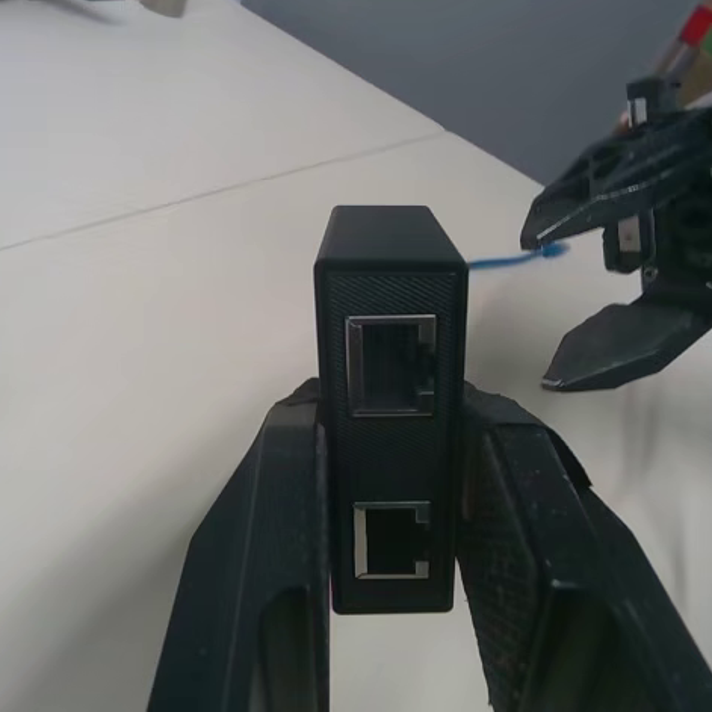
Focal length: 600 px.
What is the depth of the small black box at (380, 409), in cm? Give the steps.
Actual size: about 1.8 cm
Edge pixels: (322, 409), (460, 409)
Size in pixels = 460 - 322 = 138 px
Distance from the camera = focal length * actual size / size in pixels = 600 * 1.8 / 138 = 7.8 cm
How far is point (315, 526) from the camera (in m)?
0.062
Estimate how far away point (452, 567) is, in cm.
8.6
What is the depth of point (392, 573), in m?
0.086
